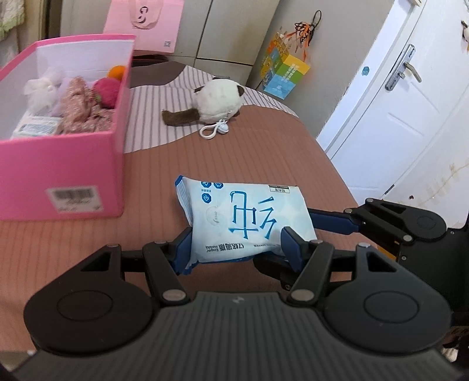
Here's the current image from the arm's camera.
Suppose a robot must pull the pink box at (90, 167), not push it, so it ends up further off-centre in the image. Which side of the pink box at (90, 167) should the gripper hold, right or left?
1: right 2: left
2
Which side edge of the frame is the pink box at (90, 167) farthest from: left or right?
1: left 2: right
2
